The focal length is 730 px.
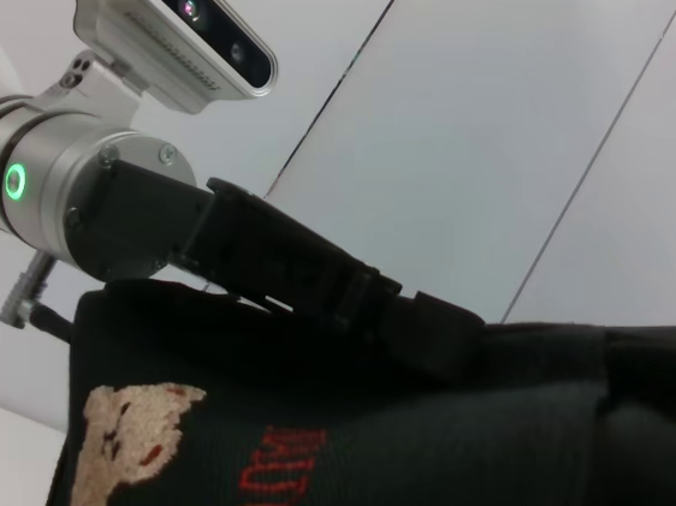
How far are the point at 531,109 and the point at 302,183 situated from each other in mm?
301

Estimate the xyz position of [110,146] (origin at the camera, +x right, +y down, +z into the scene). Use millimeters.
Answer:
(-66, -31, 215)

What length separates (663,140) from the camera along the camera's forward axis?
2.178ft

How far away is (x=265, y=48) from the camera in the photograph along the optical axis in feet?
0.956

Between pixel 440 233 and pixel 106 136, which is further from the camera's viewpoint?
pixel 440 233

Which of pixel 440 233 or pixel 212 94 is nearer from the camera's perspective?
pixel 212 94

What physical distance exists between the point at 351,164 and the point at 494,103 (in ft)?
0.615

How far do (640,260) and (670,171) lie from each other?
9.2 cm

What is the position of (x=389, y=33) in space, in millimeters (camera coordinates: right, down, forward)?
(69, -297, 981)

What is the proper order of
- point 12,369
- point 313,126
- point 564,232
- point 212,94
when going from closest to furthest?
point 212,94 → point 564,232 → point 12,369 → point 313,126

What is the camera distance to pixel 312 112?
969 mm

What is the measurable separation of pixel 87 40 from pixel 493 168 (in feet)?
1.813

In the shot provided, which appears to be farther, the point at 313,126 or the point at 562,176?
the point at 313,126

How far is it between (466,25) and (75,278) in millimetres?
554

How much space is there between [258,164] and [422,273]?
30.6 centimetres

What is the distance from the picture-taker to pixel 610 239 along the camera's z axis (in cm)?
64.2

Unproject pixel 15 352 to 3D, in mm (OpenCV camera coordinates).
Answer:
(-355, 110, 822)

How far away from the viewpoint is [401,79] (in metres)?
0.917

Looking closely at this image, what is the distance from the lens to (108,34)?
0.261 meters

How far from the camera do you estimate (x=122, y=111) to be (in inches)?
10.98

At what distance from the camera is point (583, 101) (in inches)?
28.98

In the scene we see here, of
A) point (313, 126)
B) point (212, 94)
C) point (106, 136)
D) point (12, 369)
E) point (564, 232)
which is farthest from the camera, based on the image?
point (313, 126)

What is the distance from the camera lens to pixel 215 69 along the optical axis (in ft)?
0.903
